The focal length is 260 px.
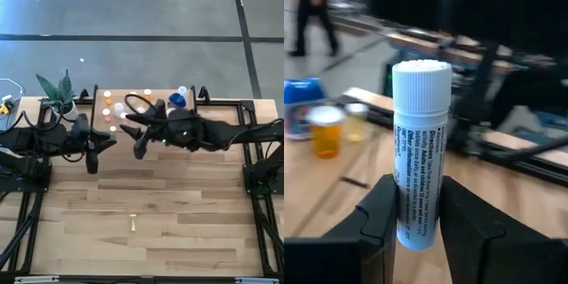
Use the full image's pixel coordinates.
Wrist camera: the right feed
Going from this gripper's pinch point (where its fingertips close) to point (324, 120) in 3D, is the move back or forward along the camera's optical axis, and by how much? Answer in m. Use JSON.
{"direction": "forward", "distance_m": 0.219}

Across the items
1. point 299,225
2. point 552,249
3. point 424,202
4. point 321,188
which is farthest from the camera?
point 321,188

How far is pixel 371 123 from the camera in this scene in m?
0.736

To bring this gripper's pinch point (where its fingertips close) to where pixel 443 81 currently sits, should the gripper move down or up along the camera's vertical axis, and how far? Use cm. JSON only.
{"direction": "up", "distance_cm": 3.9}

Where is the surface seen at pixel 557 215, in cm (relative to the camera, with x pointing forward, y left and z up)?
(59.5, -28.9, -16.4)

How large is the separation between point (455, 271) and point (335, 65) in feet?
11.183

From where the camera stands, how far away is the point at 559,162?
0.760 m

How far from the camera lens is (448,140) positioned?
0.709 metres

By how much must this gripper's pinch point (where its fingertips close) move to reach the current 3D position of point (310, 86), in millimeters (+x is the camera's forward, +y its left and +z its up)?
(237, 162, 99)

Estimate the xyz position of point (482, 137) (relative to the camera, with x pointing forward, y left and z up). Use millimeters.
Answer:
(710, -149, 12)

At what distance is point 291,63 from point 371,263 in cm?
339.1

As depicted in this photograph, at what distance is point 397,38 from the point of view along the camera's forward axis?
1.667 m

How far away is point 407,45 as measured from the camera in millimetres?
1665

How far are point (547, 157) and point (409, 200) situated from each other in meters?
0.755

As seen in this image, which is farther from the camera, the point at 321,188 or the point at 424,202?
the point at 321,188

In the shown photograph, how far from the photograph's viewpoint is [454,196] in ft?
0.280

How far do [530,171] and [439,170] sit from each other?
25.83 inches

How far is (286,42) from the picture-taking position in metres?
3.354

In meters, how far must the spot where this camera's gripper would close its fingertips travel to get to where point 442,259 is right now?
0.375

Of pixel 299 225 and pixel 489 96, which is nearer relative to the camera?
pixel 299 225

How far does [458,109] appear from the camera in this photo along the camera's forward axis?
658 mm

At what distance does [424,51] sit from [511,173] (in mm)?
1193

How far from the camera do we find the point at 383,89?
88.31 inches

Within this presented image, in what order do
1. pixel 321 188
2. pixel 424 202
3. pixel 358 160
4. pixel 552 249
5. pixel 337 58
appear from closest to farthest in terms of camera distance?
pixel 552 249 → pixel 424 202 → pixel 321 188 → pixel 358 160 → pixel 337 58

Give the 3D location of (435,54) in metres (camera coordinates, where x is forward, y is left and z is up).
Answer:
(1.637, -0.058, 0.552)

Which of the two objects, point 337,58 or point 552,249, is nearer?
point 552,249

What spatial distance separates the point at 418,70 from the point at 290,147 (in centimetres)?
34.7
